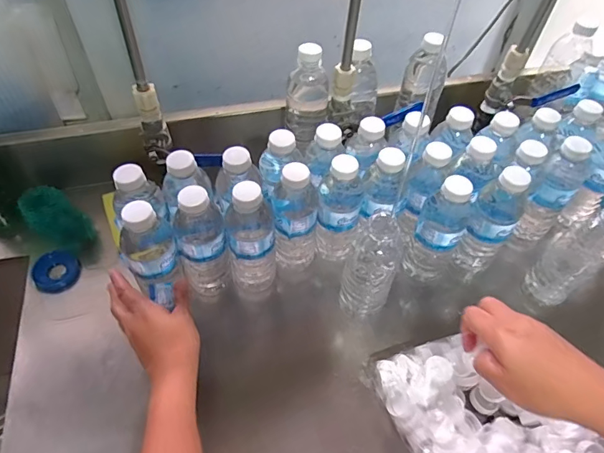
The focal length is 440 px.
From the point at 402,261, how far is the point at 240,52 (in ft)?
1.396

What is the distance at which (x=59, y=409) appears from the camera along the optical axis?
0.487 metres

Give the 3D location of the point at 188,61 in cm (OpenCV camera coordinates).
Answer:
(-18.3, -26.5, 70.4)

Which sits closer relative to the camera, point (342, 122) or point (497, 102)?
point (342, 122)

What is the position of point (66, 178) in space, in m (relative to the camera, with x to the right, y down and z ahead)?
(-0.377, -0.077, 0.702)

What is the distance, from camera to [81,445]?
0.474 m

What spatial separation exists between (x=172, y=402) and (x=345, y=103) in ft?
1.386

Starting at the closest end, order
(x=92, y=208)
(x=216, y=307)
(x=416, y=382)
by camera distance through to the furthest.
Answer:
1. (x=416, y=382)
2. (x=216, y=307)
3. (x=92, y=208)

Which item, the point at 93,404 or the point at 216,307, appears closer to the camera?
the point at 93,404

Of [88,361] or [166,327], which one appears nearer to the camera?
[166,327]

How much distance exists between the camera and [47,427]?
477 mm

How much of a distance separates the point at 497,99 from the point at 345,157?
0.998ft

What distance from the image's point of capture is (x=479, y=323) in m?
0.392

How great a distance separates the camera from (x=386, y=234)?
0.447 metres

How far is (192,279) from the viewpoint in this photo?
571 mm

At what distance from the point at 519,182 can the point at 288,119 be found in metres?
0.332

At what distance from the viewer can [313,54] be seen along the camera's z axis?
1.844 ft

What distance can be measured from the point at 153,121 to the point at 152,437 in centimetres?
35.6

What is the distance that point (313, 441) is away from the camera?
487mm

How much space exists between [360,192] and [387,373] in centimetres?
21.6

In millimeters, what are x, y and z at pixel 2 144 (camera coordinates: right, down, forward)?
(-413, -114, 604)

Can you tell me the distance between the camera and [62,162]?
2.230 ft

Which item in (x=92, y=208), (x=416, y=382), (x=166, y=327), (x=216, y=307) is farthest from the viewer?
(x=92, y=208)
